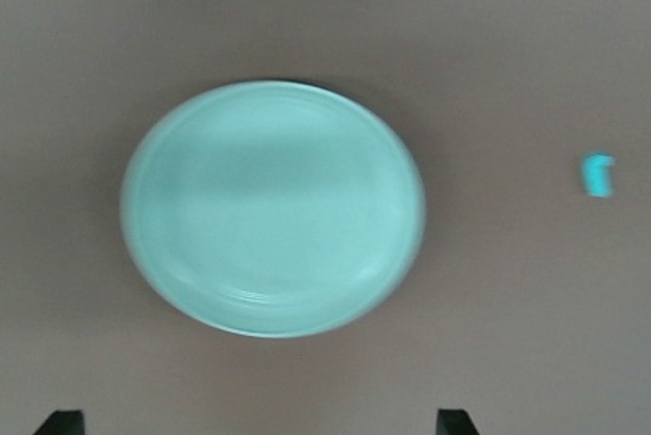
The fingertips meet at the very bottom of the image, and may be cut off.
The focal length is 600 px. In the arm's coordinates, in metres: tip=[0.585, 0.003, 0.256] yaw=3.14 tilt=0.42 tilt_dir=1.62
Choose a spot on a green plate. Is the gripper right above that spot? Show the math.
Green plate: pixel (272, 208)
Where the gripper would land: (272, 100)
Error right in the image ≈ -0.004 m
Error up in the image ≈ -0.081 m
Image right, in the arm's axes = (cos(yaw), sin(yaw)) = (cos(3.14), sin(3.14)) = (-1.000, 0.002)
Image up, in the arm's axes = (-sin(yaw), cos(yaw)) = (-0.002, -1.000)
Move = error right × image right + error up × image up = -0.004 × (-1.000, 0.002) + (-0.081) × (-0.002, -1.000) = (0.004, 0.081) m
Goal = tip + move = (0.585, 0.003) + (0.004, 0.081) = (0.589, 0.084) m
Distance to move = √(0.004² + 0.081²) = 0.081 m
Lined up (within 0.02 m)? 0.081 ≥ 0.02, so no
